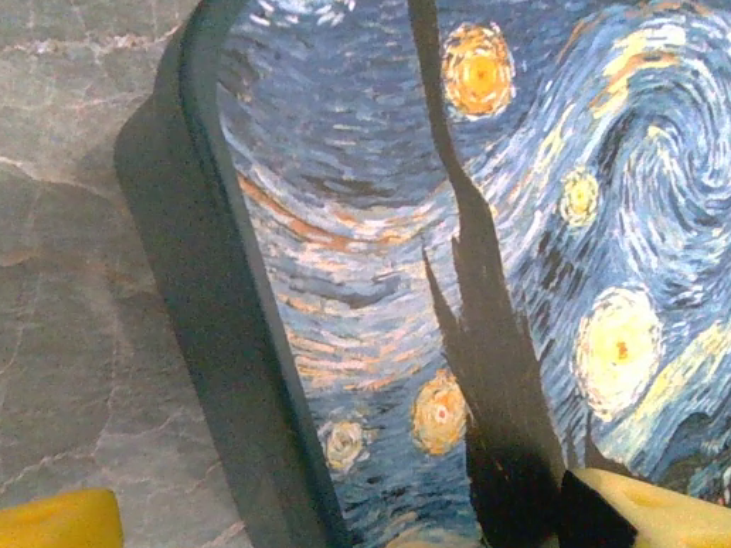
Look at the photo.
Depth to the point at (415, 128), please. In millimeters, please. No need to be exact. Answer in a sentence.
From where the picture was taken, the point at (415, 128) is about 72 mm away.
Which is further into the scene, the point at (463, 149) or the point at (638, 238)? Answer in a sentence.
As for the point at (463, 149) and the point at (638, 238), the farther away is the point at (638, 238).
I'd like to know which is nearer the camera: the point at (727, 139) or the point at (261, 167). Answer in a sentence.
Of the point at (727, 139) and the point at (261, 167), the one in front from the camera's view is the point at (261, 167).
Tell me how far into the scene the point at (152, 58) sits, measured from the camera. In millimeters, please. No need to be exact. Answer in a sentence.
The distance between the lens and the point at (152, 58) is 124 mm.
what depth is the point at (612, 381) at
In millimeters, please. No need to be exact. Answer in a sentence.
The distance from the camera to the point at (612, 381) is 99 mm.
